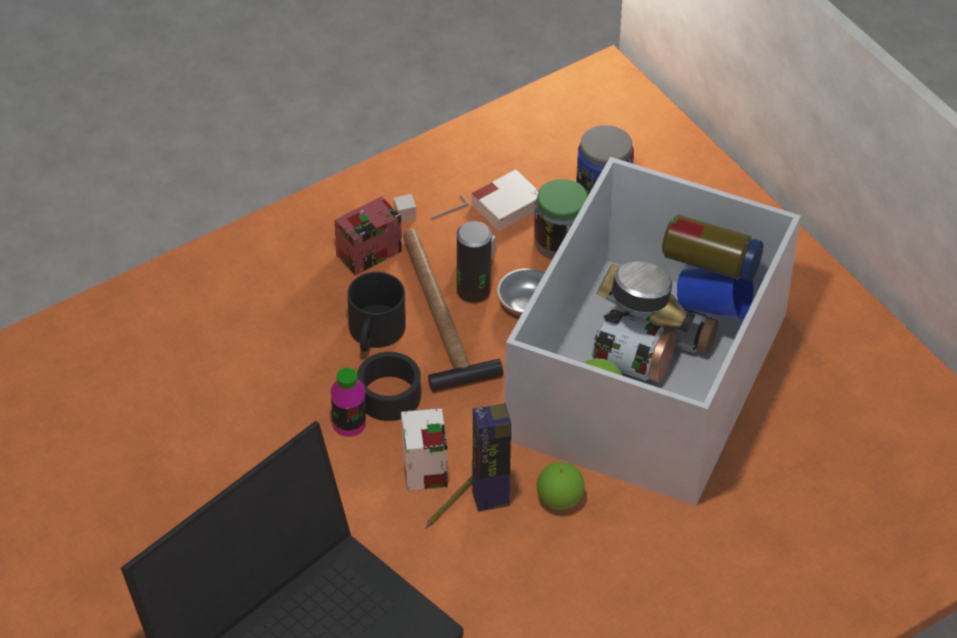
Please compute the straight-line distance between the can at (642, 287) and the bottle at (348, 404). In cm, please.
46
The box at (491, 457) — depth (cm)?
354
How far does the bottle at (348, 404) lie from the point of view of this shot (cm)?
366
